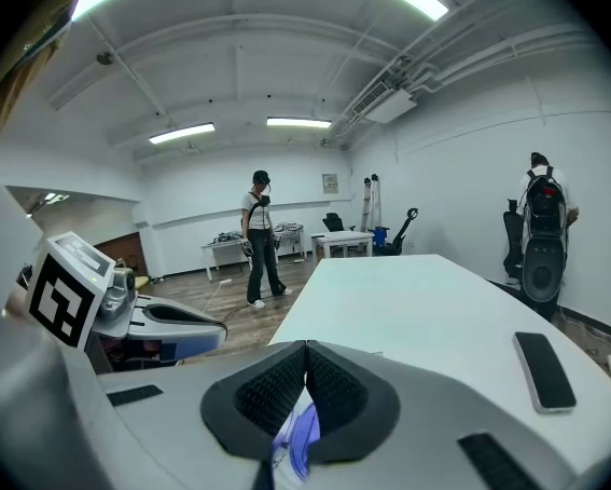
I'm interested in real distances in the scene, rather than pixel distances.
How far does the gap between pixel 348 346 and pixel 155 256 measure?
501.7 cm

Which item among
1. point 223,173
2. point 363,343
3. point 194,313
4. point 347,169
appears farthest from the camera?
point 347,169

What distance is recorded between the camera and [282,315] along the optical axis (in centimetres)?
171.6

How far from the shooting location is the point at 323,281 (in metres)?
0.544

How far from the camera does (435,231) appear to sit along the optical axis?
235.2 cm

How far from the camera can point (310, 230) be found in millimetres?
4465

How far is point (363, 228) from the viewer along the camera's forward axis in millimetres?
4049

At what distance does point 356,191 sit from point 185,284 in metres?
4.841

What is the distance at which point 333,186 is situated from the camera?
176.57 inches

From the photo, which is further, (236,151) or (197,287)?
(236,151)

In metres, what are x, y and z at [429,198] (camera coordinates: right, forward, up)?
(2.143, 2.394, 0.855)

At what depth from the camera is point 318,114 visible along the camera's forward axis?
3.108 metres

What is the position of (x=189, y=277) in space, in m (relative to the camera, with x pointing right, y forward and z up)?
(-2.768, 3.327, -0.734)

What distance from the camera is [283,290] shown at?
224.3cm

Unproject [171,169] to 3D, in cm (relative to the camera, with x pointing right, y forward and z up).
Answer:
(-330.4, 323.1, 193.2)

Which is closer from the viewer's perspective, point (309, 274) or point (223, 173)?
point (309, 274)

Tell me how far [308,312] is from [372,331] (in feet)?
0.498

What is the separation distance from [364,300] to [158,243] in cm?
489.4

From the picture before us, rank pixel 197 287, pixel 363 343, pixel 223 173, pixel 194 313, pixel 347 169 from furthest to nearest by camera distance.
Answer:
pixel 347 169 → pixel 223 173 → pixel 197 287 → pixel 363 343 → pixel 194 313

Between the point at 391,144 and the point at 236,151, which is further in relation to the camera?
the point at 236,151

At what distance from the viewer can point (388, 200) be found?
3.357 metres

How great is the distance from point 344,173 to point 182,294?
16.205 ft

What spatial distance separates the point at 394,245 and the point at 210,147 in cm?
452.2
